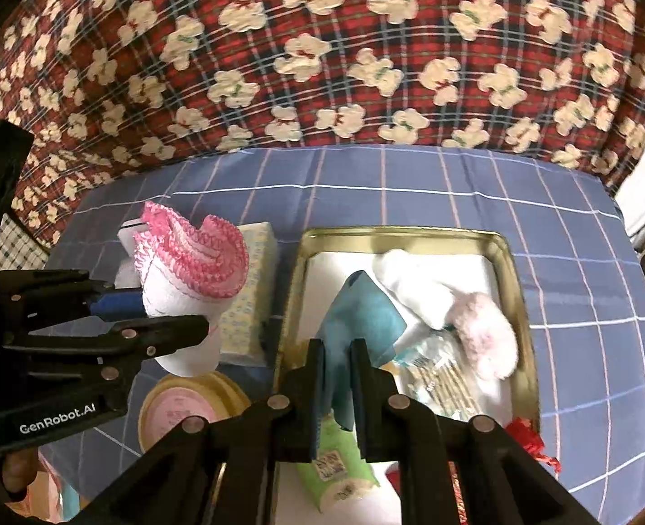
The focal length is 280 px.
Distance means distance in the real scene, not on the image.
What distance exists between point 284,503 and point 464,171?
0.45m

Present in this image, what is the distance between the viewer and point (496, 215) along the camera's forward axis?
306 mm

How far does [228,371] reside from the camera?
9.17 inches

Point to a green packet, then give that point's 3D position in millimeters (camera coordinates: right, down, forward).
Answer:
(335, 467), at (8, 143, 157)

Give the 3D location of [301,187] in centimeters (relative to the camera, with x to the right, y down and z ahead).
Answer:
(-3.0, -10.4, 37.3)

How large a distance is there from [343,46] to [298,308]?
1.059 feet

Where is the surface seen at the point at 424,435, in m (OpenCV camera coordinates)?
(0.026, 0.045, 0.059)

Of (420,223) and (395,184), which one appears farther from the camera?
(395,184)

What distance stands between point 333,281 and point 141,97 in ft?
1.38

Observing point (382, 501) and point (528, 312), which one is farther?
point (528, 312)

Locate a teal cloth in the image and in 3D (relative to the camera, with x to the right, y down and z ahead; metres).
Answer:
[353, 322], at (0.014, 0.026, 0.119)

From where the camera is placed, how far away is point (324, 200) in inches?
13.85

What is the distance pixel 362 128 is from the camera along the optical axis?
0.40m

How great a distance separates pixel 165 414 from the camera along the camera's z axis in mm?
176

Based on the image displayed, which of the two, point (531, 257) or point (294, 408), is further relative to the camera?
point (531, 257)

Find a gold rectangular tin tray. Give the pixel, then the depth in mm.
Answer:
[513, 281], 207 mm

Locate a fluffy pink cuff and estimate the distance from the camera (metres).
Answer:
(457, 313), 0.183 metres

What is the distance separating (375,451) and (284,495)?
6.97 inches

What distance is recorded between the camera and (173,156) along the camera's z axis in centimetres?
45.1

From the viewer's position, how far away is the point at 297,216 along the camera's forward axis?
13.53 inches

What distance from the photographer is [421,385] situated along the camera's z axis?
18.9 cm
